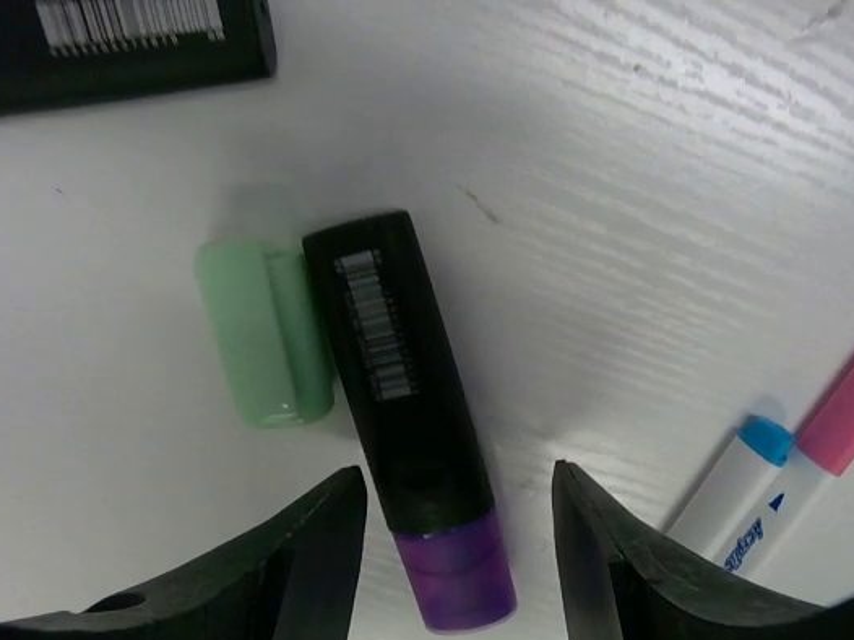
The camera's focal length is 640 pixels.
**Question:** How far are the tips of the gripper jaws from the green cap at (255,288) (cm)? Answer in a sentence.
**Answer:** From the end effector fingertips to the green cap at (255,288) it is 6.1 cm.

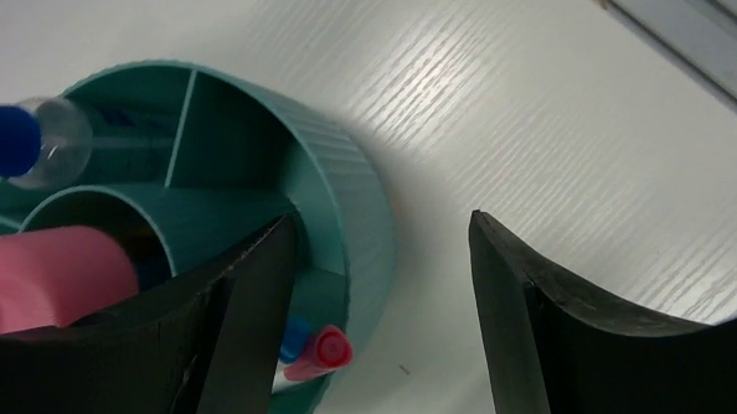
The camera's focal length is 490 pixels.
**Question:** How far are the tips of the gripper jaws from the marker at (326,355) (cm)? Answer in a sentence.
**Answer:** From the end effector fingertips to the marker at (326,355) it is 4.0 cm.

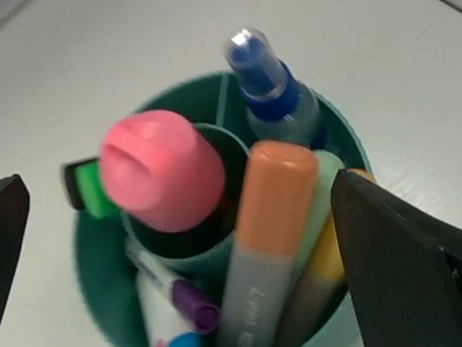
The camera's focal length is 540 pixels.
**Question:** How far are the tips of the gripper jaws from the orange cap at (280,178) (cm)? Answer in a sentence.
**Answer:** From the end effector fingertips to the orange cap at (280,178) it is 5.3 cm.

